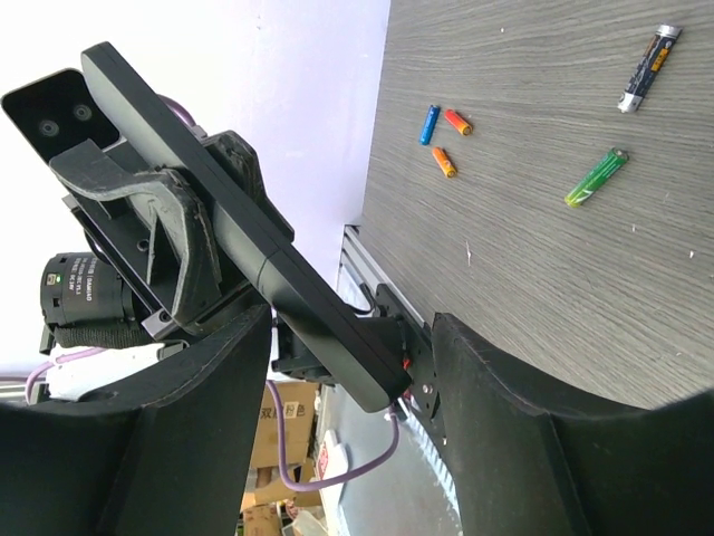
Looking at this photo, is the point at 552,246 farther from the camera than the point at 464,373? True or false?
true
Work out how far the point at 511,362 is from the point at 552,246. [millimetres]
225
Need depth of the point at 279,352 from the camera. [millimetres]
450
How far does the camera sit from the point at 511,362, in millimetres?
98
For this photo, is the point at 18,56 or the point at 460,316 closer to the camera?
point at 460,316
